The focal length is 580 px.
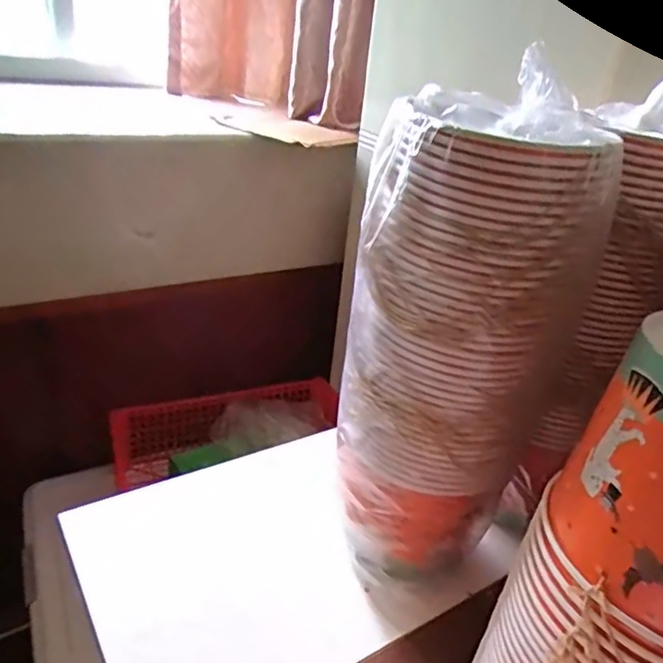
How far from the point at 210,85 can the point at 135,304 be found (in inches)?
42.25

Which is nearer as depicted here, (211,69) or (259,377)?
(259,377)

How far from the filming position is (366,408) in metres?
0.511

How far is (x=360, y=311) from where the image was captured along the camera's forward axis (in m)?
0.508

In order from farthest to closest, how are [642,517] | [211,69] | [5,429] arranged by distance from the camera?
1. [211,69]
2. [5,429]
3. [642,517]

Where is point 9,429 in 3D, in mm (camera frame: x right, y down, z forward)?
(-572, 173, 1025)

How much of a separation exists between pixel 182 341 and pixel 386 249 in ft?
2.648

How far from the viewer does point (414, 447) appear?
49.1cm

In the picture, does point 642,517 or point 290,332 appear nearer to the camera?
point 642,517

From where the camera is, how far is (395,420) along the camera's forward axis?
49.1 centimetres

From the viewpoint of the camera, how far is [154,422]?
1157mm

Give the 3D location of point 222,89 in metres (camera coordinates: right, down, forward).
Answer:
(-0.337, -0.750, 1.791)

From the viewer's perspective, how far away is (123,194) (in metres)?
0.951

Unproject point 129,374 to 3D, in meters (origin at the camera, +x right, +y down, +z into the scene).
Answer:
(-0.399, 0.084, 1.141)

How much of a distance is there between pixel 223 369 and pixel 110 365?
0.921 ft

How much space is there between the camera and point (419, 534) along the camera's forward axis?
0.562m

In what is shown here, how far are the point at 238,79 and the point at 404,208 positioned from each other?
157.3 centimetres

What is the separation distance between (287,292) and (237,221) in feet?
0.633

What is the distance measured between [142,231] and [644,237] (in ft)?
2.712

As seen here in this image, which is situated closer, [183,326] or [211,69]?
[183,326]

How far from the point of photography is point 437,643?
519 mm

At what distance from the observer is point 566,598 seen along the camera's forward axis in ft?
1.099

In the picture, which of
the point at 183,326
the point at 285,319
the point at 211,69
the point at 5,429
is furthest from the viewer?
the point at 211,69
